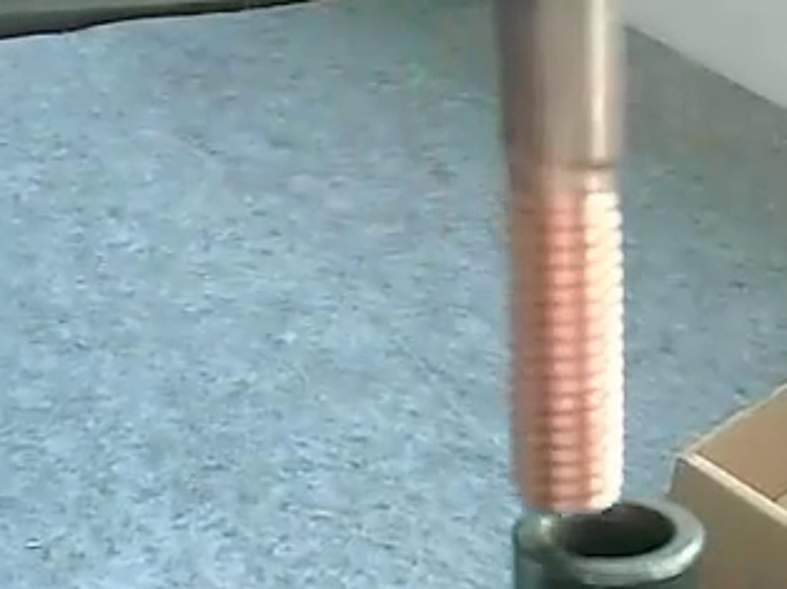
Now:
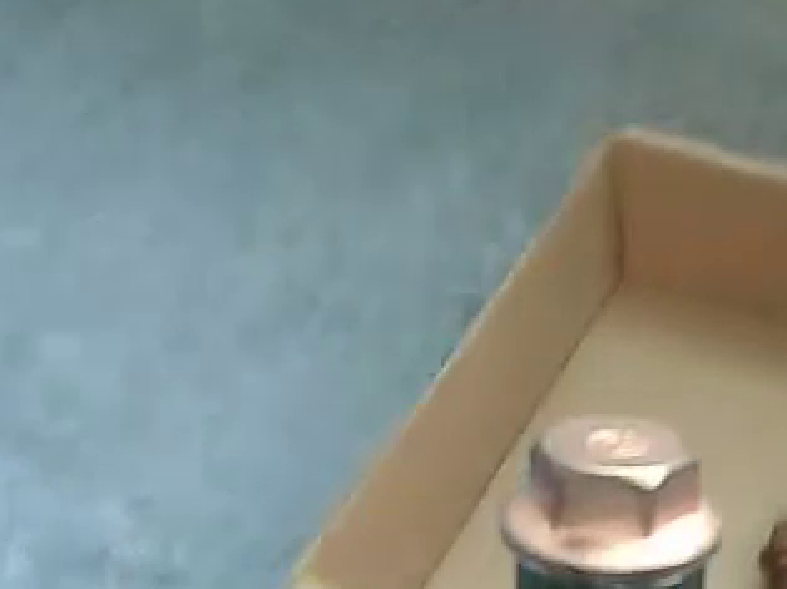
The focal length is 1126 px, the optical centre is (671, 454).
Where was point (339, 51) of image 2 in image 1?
[700, 216]
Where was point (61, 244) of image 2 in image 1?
[477, 277]
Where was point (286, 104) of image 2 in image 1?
[656, 237]
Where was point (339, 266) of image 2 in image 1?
[680, 342]
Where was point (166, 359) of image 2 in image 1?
hidden
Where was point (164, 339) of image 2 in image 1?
hidden
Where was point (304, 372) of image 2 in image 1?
[644, 398]
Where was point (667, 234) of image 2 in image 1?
out of view
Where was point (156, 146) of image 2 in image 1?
hidden
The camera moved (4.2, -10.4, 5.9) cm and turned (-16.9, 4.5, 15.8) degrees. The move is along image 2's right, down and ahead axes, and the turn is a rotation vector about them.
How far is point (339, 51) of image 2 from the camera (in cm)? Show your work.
Match in image 1: (700, 216)
Lens distortion: small
Corrected for the turn = (700, 216) rotated by (16.9, -4.5, -15.8) degrees = (487, -149)
Parallax in y = -149 - 51 = -200 px
Pixels from centre = -149 - 454 = -603 px
Depth = (focal length * move down - pixels from centre * move ahead) / parallax = (1126 * (-10.4) - (-603) * 5.9) / (-200) = (-11710.4 - (-3557.7)) / (-200) = -8152.7 / (-200) = 40.8 cm
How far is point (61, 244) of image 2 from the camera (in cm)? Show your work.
Match in image 1: (477, 277)
Lens distortion: small
Corrected for the turn = (477, 277) rotated by (16.9, -4.5, -15.8) degrees = (269, -11)
Parallax in y = -11 - 244 = -255 px
Pixels from centre = -11 - 454 = -465 px
Depth = (focal length * move down - pixels from centre * move ahead) / parallax = (1126 * (-10.4) - (-465) * 5.9) / (-255) = (-11710.4 - (-2743.5)) / (-255) = -8966.9 / (-255) = 35.2 cm
